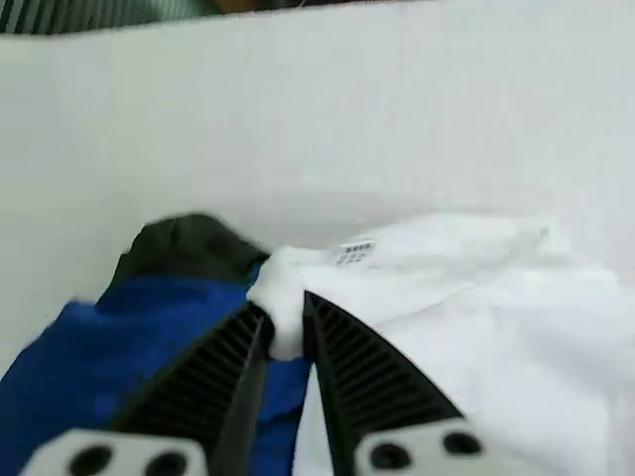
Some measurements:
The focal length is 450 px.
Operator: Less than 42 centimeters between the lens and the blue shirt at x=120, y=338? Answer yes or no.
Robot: yes
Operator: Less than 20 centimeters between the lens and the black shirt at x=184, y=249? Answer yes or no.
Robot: no
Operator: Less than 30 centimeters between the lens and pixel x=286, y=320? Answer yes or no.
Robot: yes
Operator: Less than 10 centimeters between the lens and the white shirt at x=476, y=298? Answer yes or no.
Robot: no
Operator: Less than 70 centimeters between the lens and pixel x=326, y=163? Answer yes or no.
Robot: yes
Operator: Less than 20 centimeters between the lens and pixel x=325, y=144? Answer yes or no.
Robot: no
